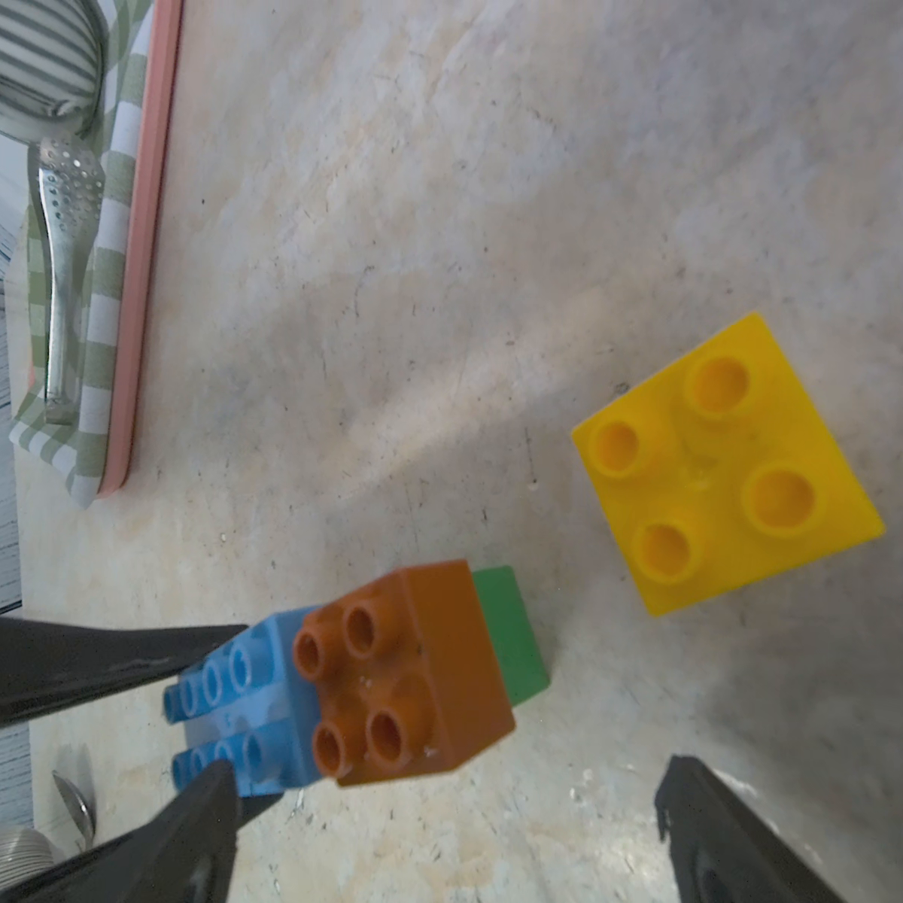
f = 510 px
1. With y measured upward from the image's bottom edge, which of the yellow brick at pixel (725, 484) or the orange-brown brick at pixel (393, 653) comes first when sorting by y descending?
the yellow brick
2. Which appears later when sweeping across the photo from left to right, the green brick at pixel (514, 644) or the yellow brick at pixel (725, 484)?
the yellow brick
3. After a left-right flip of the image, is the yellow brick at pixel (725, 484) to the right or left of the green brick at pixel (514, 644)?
left
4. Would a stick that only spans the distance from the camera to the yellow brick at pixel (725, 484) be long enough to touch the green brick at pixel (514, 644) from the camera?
no
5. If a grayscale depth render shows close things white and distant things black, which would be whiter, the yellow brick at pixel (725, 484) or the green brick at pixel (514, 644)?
the yellow brick
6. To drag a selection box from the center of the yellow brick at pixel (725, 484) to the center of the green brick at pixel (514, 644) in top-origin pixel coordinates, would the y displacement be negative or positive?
positive
